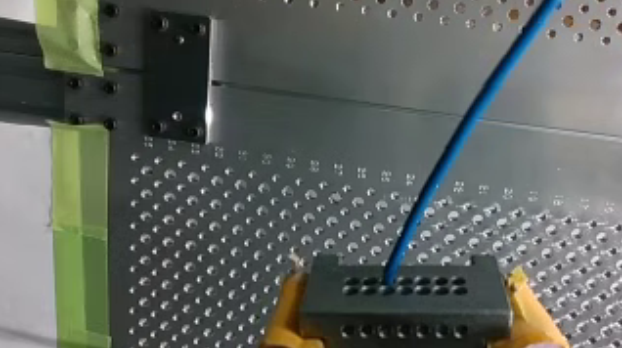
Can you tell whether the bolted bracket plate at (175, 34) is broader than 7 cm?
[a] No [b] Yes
[a] No
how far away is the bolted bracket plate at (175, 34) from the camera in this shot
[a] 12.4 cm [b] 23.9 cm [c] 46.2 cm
[c] 46.2 cm
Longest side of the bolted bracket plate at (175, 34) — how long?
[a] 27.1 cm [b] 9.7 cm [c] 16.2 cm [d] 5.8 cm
[b] 9.7 cm
